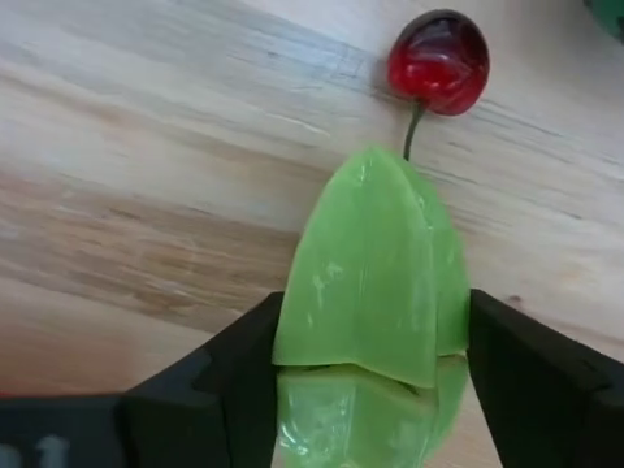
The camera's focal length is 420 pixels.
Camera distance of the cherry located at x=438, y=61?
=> 9.7 cm.
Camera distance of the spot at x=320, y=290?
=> 8.7 cm.
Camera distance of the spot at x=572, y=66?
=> 11.5 cm.
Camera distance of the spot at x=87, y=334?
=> 12.4 cm.
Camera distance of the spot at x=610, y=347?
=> 13.5 cm.
